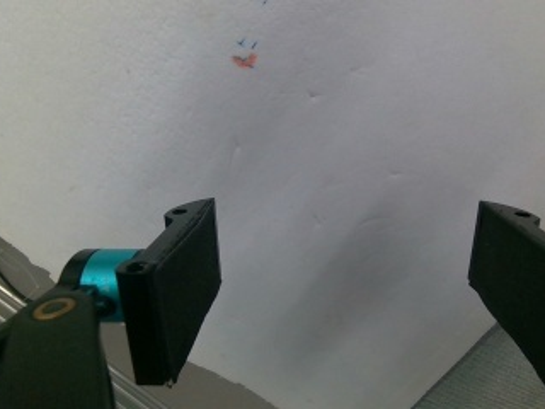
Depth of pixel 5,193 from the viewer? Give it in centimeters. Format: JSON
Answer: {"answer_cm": 19.1}
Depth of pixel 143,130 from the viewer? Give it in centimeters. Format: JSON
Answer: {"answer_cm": 16.9}
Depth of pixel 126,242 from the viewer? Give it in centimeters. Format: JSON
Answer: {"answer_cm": 18.3}
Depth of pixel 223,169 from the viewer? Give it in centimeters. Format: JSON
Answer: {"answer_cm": 16.5}
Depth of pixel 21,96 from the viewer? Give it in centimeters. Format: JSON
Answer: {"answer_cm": 17.9}
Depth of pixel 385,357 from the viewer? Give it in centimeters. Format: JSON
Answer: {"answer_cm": 16.7}
